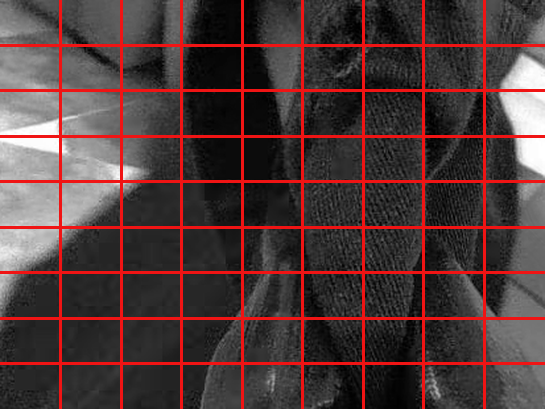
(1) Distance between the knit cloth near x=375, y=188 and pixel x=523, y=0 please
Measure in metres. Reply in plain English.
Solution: Looks like 0.069 m.
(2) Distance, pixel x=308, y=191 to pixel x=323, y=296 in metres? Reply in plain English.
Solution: The distance is about 0.014 m.
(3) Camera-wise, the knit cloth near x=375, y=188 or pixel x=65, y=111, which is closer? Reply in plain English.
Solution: The knit cloth near x=375, y=188, it seems.
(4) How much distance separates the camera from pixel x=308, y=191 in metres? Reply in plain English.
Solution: It's about 0.069 m away.
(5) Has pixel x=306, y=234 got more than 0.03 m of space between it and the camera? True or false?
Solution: True.
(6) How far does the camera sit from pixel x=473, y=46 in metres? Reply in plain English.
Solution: The camera is 0.070 m from pixel x=473, y=46.
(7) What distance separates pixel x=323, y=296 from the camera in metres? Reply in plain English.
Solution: I'd estimate 0.063 m.
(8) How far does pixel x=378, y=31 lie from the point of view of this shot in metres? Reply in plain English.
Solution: Roughly 0.067 m.
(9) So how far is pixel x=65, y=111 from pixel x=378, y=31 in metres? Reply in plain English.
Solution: Roughly 1.145 m in a straight line.
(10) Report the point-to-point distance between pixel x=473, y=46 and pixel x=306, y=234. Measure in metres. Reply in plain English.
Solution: About 0.034 m, straight-line.
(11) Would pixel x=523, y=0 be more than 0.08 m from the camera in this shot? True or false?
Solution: True.
